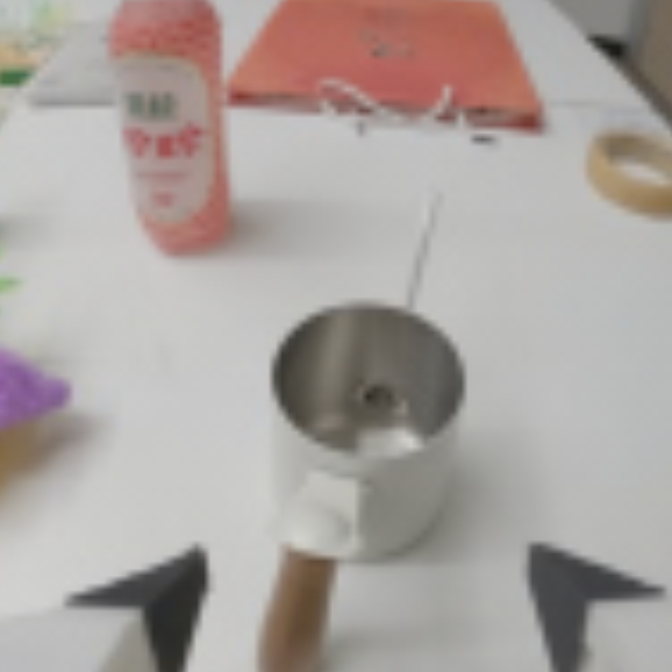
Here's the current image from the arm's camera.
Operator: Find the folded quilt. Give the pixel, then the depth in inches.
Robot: I can't see the folded quilt here.
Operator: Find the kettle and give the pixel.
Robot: (368, 425)
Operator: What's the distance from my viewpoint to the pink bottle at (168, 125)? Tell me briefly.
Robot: The pink bottle at (168, 125) appears at a camera distance of 12.8 inches.
